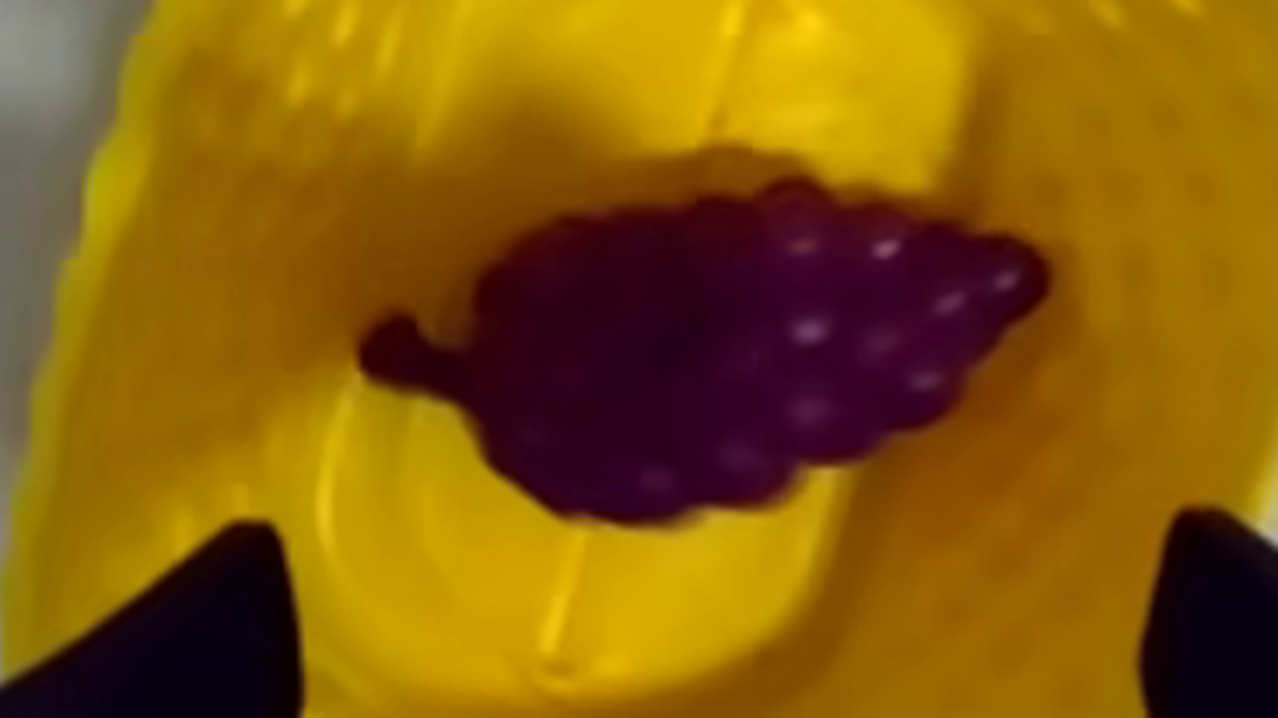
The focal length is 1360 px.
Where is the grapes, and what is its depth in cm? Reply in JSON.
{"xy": [712, 348], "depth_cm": 25.7}
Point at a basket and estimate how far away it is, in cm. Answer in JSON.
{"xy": [1234, 43], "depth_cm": 22.8}
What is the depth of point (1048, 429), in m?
0.272
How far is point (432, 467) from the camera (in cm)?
30.6
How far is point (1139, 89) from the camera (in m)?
0.257
